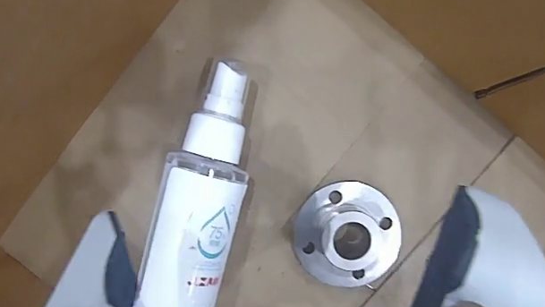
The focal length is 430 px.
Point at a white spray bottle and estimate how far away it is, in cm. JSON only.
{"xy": [202, 188], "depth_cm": 18.2}
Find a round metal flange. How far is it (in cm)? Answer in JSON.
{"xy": [345, 237], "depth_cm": 22.0}
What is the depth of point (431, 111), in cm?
22.0
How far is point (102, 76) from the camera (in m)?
0.20
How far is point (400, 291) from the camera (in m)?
0.23
